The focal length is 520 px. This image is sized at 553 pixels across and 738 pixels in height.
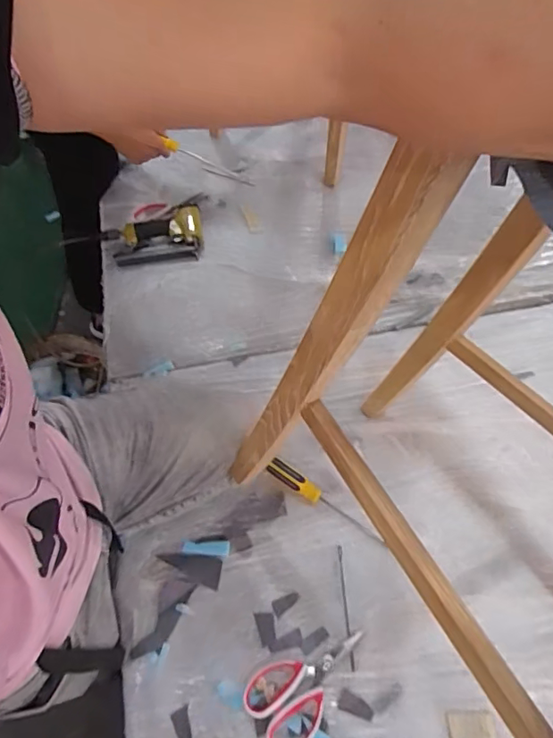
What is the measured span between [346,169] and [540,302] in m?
0.543

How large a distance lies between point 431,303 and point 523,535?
1.499ft

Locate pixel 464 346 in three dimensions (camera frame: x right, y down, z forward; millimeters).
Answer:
(265, -34, 737)

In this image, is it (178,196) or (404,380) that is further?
(178,196)

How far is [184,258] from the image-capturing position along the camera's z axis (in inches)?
43.27

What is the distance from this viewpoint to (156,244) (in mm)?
1111

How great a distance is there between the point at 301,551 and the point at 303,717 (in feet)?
0.680

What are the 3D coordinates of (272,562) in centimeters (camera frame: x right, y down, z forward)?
(-0.6, 29.4, 80.8)

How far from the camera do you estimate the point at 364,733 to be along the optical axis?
2.316ft

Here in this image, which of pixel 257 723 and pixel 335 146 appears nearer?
pixel 257 723

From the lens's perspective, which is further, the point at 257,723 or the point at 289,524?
the point at 289,524

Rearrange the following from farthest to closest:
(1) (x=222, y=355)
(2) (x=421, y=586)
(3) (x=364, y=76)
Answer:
(1) (x=222, y=355), (2) (x=421, y=586), (3) (x=364, y=76)

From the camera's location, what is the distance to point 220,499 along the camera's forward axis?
2.781ft

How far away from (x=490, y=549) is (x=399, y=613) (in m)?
0.178

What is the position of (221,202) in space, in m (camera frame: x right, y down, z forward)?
(-0.131, -0.394, 1.194)

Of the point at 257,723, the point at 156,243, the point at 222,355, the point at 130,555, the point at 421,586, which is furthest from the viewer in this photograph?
the point at 156,243

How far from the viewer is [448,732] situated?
2.311 ft

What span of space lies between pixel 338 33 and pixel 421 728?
2.633 feet

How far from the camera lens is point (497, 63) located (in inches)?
7.74

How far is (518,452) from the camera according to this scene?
0.893 metres

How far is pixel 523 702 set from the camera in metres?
0.444

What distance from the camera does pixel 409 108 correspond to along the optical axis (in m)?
0.223

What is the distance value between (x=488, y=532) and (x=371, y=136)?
36.08 inches
